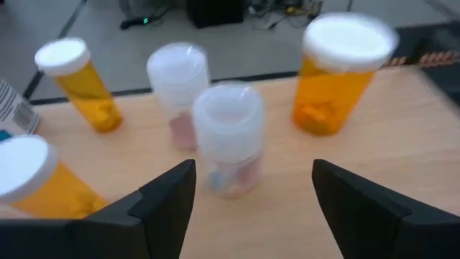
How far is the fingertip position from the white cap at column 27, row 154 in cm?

9.0 cm.

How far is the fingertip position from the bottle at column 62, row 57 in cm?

11.6 cm.

